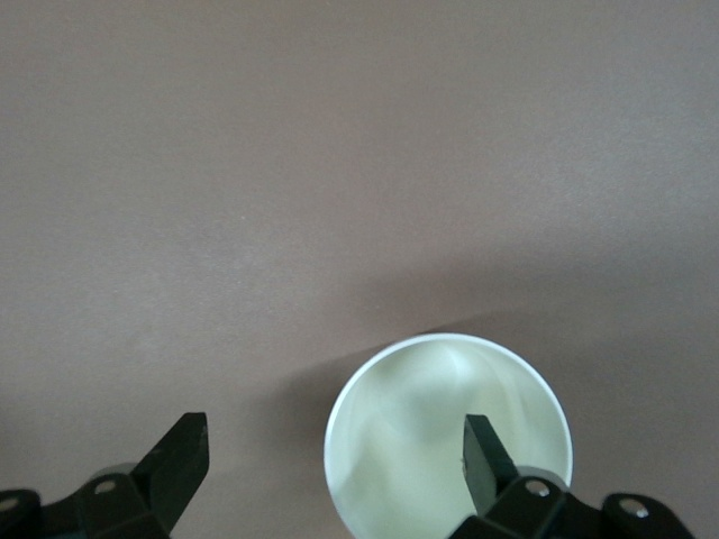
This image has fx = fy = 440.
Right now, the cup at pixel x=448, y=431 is 7.1 cm from the gripper tips.
